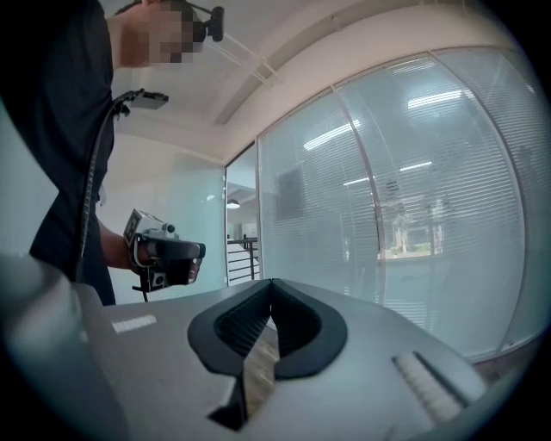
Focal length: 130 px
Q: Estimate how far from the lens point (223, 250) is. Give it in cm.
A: 205.3 cm.
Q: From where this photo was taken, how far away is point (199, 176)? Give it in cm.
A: 199.3 cm.
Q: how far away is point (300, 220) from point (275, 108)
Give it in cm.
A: 155.4 cm.
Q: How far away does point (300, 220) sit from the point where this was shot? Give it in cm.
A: 112.8 cm.
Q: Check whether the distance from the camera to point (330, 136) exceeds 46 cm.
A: Yes.
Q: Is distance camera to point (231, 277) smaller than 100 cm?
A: No.
